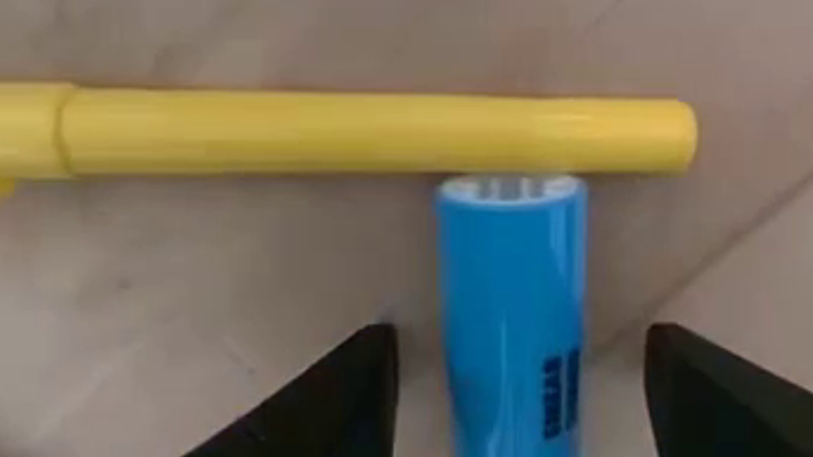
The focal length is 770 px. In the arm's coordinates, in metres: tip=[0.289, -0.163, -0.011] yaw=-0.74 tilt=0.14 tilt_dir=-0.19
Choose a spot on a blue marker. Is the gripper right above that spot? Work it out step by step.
Blue marker: at (513, 389)
Where the gripper would land: (527, 366)
Error right in the image ≈ -0.005 m
Error up in the image ≈ 0.005 m (measured parallel to the ground, though from here the point appears below the landing spot)
Image right, in the arm's axes = (cos(yaw), sin(yaw)) = (cos(-0.74), sin(-0.74)) = (0.738, -0.674)
Image up, in the arm's axes = (-sin(yaw), cos(yaw)) = (0.674, 0.738)
Move = error right × image right + error up × image up = -0.005 × (0.738, -0.674) + 0.005 × (0.674, 0.738) = (0.000, 0.007) m
Target = tip + move = (0.289, -0.163) + (0.000, 0.007) = (0.289, -0.156) m
Distance to move = √(0.000² + 0.007²) = 0.007 m
Lined up (within 0.02 m)? 0.007 < 0.02, so yes
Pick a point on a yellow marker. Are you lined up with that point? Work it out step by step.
Yellow marker: at (188, 136)
Where the gripper would land: (527, 366)
Error right in the image ≈ -0.042 m
Error up in the image ≈ 0.034 m
Image right, in the arm's axes = (cos(yaw), sin(yaw)) = (cos(-0.74), sin(-0.74)) = (0.738, -0.674)
Image up, in the arm's axes = (-sin(yaw), cos(yaw)) = (0.674, 0.738)
Move = error right × image right + error up × image up = -0.042 × (0.738, -0.674) + 0.034 × (0.674, 0.738) = (-0.008, 0.053) m
Target = tip + move = (0.289, -0.163) + (-0.008, 0.053) = (0.281, -0.110) m
Distance to move = √((-0.008)² + 0.053²) = 0.054 m
Lined up (within 0.02 m)? 0.054 ≥ 0.02, so no
